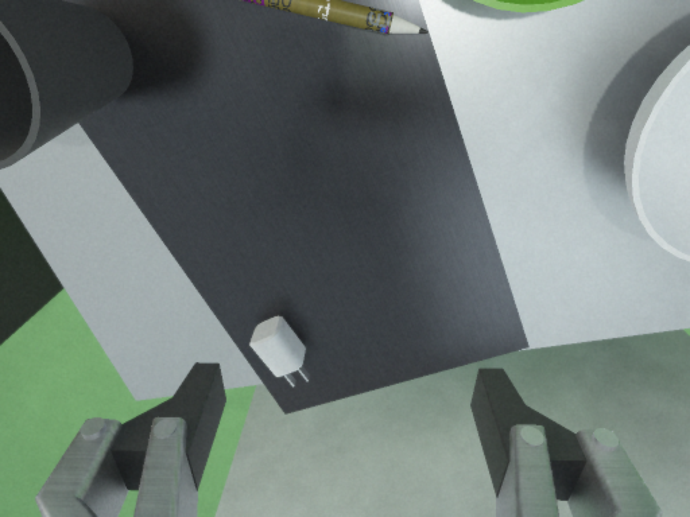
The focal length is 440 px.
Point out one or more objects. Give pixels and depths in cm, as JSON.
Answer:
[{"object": "cup", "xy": [57, 69], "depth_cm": 17.8}, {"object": "charger", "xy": [279, 348], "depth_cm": 31.5}]

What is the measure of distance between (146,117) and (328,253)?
0.462 ft

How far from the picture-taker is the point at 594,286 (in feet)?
1.002

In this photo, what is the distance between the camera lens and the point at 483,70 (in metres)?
0.243

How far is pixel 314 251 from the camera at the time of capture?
304 mm

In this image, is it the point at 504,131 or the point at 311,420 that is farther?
the point at 311,420

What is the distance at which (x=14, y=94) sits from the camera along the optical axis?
0.741 feet

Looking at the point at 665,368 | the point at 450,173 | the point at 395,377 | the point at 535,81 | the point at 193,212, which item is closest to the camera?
the point at 535,81

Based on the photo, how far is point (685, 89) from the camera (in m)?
0.238

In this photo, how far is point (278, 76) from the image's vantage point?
250mm

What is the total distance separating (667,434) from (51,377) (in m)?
1.579

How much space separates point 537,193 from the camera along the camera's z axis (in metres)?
0.275

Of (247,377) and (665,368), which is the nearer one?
(247,377)

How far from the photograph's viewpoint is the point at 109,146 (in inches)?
10.88

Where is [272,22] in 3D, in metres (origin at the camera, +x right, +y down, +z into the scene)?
(-0.039, -0.127, 0.237)

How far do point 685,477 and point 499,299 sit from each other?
0.304m

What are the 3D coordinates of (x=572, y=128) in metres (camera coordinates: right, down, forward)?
(0.131, -0.075, 0.255)

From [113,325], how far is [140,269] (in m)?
0.062
